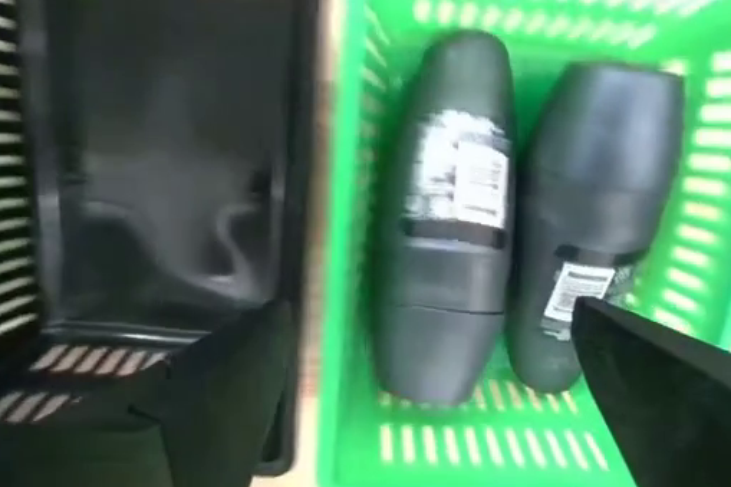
Query: The black basket located at (x=128, y=108) is to the right of the end effector, true? Return JSON.
Result: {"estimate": false}
Query: Which way should the end effector shift to line up with the green basket located at (x=517, y=448), left or right? Return JSON.
Result: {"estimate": "right"}
Query: Suppose you drive the end effector forward by 9 cm. Would you still come up short of the black basket located at (x=128, y=108)? Return JSON.
Result: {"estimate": false}
